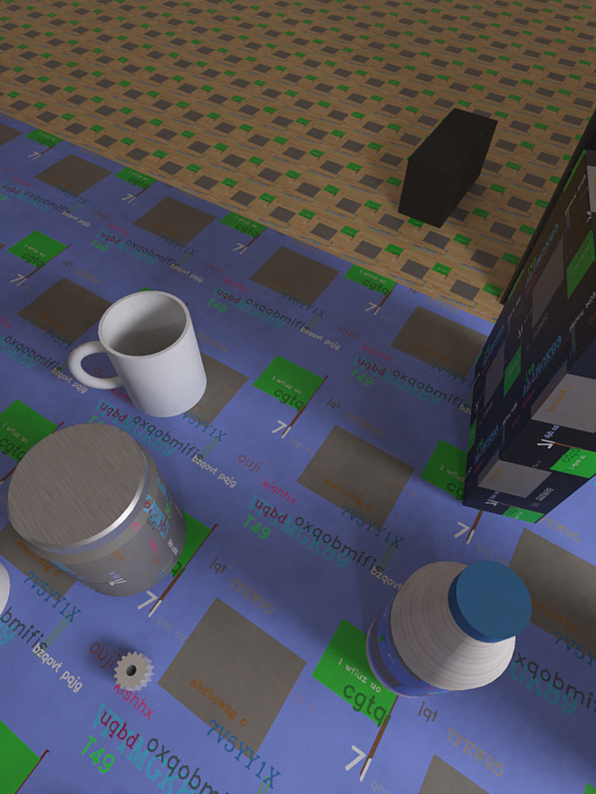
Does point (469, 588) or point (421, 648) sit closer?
point (469, 588)

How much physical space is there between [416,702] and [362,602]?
0.07 meters

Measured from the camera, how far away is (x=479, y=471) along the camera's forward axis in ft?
1.26

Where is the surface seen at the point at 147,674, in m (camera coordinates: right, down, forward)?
(-0.104, 0.191, 0.337)

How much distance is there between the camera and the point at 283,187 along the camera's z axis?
1936mm

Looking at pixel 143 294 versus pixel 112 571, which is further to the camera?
pixel 143 294

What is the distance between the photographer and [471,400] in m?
0.47

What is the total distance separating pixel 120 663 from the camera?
0.34 m

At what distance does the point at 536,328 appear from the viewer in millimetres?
323

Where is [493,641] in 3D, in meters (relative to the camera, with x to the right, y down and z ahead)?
(0.079, 0.099, 0.198)

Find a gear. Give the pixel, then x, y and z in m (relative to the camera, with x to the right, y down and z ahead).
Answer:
(128,669), at (-0.116, 0.187, 0.337)

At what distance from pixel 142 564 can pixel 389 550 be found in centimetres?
18.9

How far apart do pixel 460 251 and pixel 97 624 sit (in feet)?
5.56

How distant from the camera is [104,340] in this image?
397 mm

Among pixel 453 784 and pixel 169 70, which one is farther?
pixel 169 70

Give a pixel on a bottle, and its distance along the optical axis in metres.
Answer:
(448,628), 0.215 metres

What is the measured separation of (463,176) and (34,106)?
6.420 feet

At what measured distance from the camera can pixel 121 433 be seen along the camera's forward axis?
31.4 centimetres

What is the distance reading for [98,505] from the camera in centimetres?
28.7
